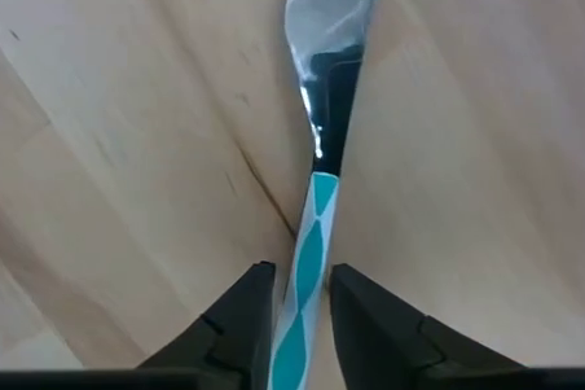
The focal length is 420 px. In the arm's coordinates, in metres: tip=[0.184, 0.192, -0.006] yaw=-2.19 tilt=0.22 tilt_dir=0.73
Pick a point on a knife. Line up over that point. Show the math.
Knife: at (328, 7)
Going straight down, the gripper lands at: (311, 286)
Error right in the picture ≈ 0.001 m
Error up in the picture ≈ 0.067 m
Picture right, in the arm's axes = (cos(yaw), sin(yaw)) = (cos(-2.19), sin(-2.19)) = (-0.580, -0.814)
Picture up, in the arm's axes = (-sin(yaw), cos(yaw)) = (0.814, -0.580)
Move = error right × picture right + error up × picture up = 0.001 × (-0.580, -0.814) + 0.067 × (0.814, -0.580) = (0.054, -0.040) m
Goal = tip + move = (0.184, 0.192) + (0.054, -0.040) = (0.238, 0.152) m
Length of the move = √(0.054² + (-0.040)²) = 0.067 m
Lined up before the move (within 0.02 m)? 0.067 ≥ 0.02, so no
